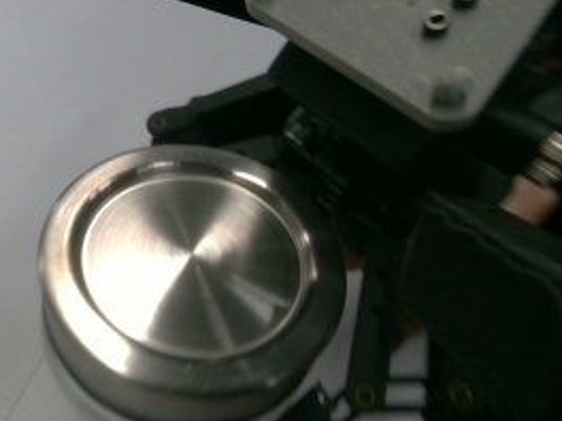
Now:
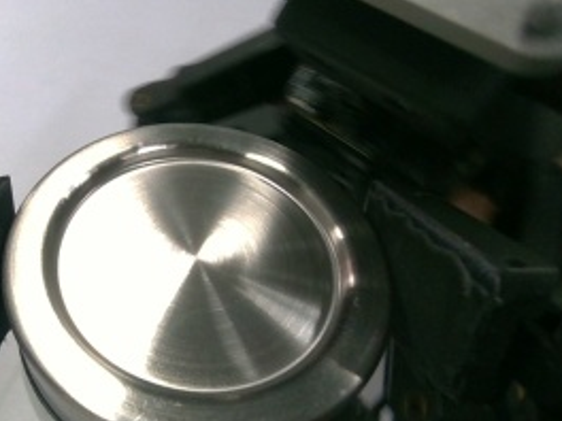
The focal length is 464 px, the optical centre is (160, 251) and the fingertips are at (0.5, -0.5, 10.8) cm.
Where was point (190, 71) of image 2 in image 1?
[200, 102]
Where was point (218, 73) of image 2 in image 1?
[224, 105]
